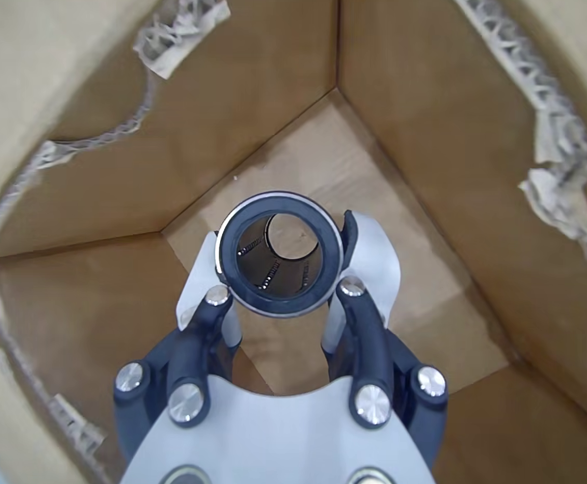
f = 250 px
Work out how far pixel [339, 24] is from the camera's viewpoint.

5.0 in

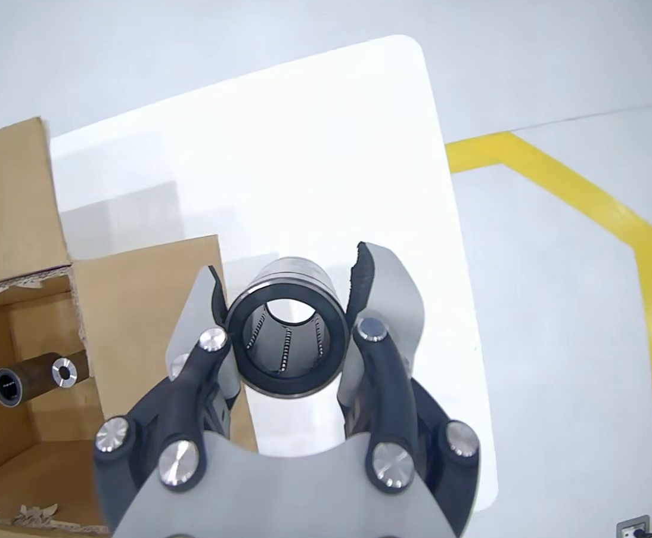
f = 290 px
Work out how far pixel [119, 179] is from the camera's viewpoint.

14.1 in

